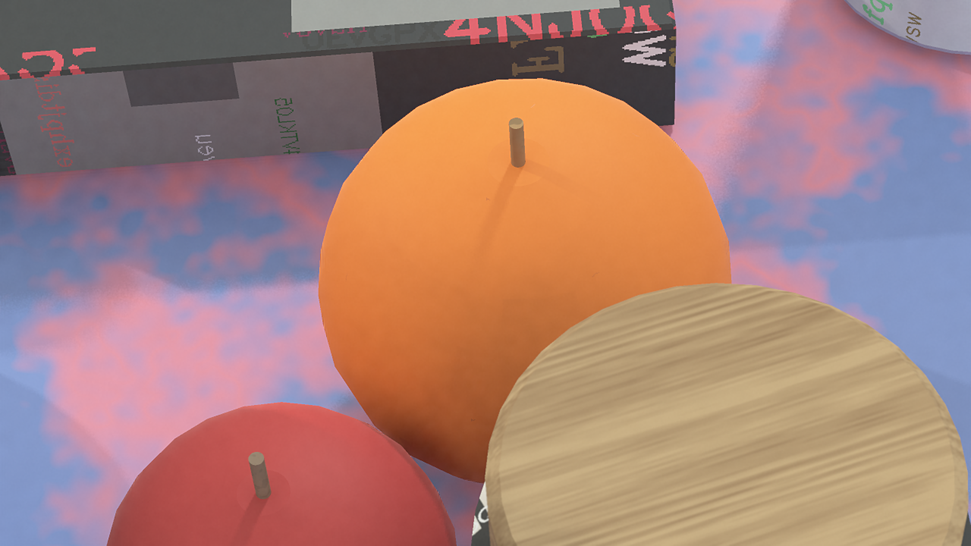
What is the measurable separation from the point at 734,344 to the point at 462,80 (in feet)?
0.566

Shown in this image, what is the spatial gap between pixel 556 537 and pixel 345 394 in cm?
16.1

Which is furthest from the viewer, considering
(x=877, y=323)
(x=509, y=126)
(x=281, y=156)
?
(x=281, y=156)

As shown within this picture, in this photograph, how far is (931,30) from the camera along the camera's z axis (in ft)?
1.735

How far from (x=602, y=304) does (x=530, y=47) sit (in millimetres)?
94

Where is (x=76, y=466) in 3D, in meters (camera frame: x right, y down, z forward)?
(-0.078, 0.037, 0.484)

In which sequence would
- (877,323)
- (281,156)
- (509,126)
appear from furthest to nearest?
(281,156), (877,323), (509,126)

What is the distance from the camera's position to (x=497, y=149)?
0.437m

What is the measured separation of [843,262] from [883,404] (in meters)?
0.163

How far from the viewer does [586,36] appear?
505 mm

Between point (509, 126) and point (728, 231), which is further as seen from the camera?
point (728, 231)

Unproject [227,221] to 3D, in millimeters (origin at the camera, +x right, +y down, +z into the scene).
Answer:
(-53, -10, 519)

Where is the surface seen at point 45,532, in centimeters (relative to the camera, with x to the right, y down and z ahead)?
(-8.2, 4.9, 47.6)

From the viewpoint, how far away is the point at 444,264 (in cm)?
42.9

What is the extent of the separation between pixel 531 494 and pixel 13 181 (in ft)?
0.726

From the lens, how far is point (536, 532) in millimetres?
335

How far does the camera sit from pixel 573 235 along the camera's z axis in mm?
428

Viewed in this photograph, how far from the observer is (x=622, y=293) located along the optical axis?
429 millimetres

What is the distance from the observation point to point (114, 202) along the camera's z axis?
1.717 ft

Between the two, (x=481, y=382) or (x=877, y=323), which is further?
(x=877, y=323)

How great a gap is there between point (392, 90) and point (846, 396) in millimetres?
189

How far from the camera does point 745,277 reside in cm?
50.4
